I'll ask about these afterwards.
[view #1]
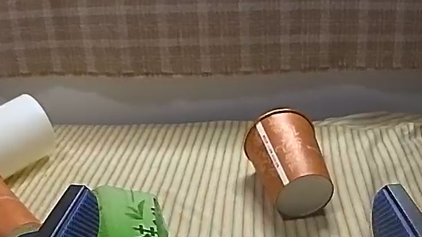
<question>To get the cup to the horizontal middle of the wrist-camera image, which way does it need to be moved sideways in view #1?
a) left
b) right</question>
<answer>a</answer>
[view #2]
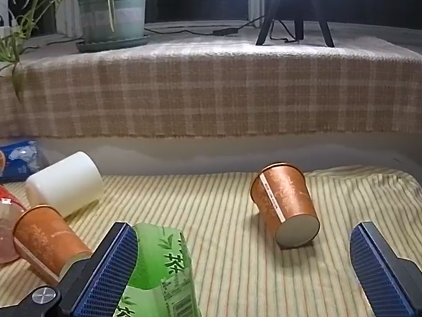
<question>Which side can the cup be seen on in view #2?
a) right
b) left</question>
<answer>a</answer>
